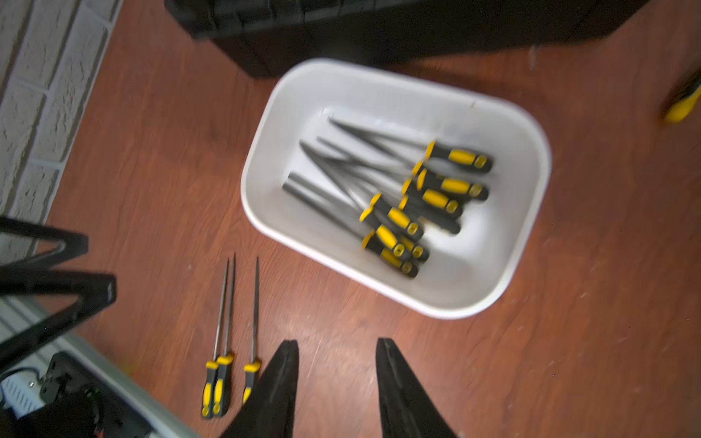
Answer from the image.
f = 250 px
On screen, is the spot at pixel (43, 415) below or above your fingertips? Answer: The spot at pixel (43, 415) appears below the fingertips in the image.
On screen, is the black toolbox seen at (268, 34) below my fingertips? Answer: No.
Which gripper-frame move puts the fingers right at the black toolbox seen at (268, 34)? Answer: That's 65mm to the left, 124mm up and 190mm forward.
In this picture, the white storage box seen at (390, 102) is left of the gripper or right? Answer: I'd say right.
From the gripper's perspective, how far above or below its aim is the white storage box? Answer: Around 74mm up, I think.
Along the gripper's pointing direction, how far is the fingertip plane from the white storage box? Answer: Approx. 197mm.
